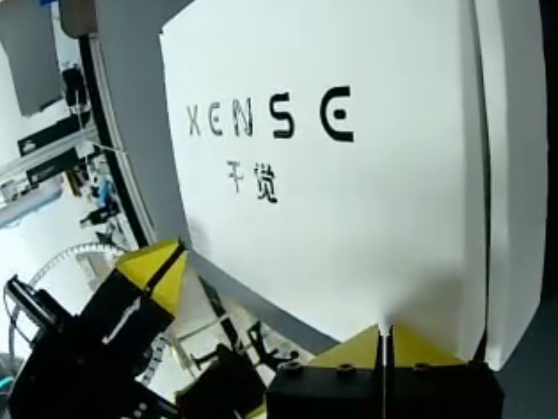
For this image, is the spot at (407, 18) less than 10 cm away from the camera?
Yes
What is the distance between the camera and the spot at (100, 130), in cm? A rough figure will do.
I'd say 119 cm.
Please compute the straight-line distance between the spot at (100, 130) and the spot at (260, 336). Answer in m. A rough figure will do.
approx 2.25 m
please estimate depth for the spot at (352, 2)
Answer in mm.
82 mm, roughly.
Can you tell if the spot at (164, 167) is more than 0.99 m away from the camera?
No
